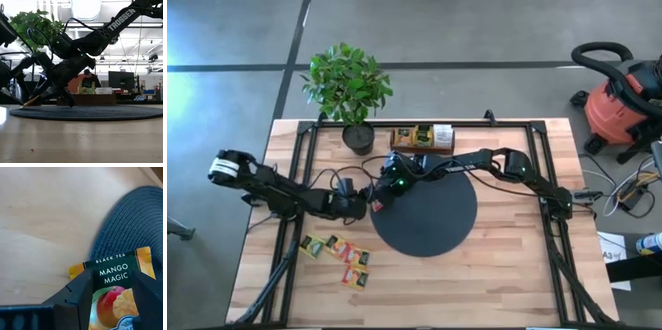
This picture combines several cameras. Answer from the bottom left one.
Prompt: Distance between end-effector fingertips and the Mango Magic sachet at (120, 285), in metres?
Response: ~0.009 m.

